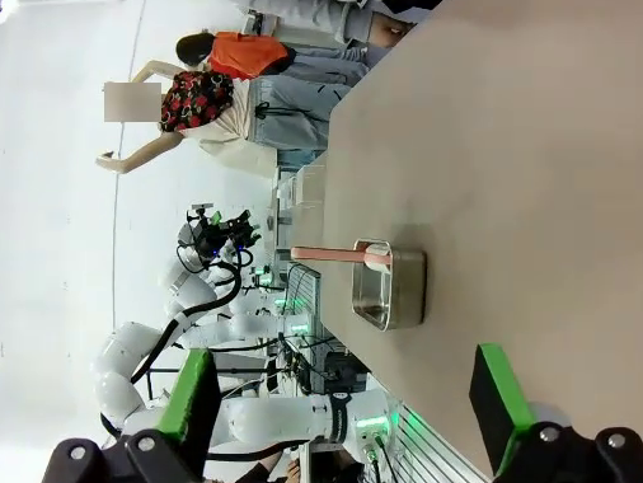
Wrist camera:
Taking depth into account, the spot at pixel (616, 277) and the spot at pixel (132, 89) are 205.9 centimetres apart.
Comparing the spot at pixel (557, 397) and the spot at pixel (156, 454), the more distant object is the spot at pixel (557, 397).
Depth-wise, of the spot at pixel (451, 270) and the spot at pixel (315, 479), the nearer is the spot at pixel (451, 270).
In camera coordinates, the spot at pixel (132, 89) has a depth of 189.6 centimetres.
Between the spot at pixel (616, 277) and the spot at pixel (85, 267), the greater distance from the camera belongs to the spot at pixel (85, 267).
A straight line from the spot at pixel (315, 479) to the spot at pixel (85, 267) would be 289.0 centimetres long.
